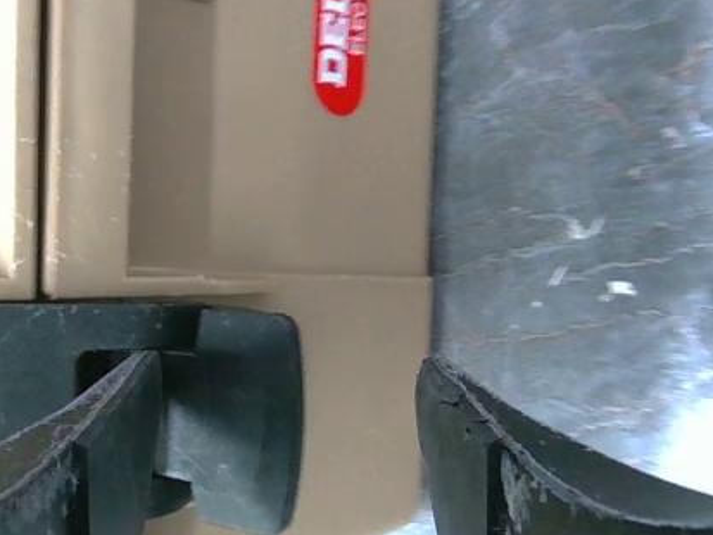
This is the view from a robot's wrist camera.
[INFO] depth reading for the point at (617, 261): 234 mm
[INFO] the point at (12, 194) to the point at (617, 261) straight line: 186 mm
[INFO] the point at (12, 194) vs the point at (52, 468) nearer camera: the point at (52, 468)
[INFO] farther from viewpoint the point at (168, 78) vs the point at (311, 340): the point at (311, 340)
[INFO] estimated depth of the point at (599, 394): 237 mm
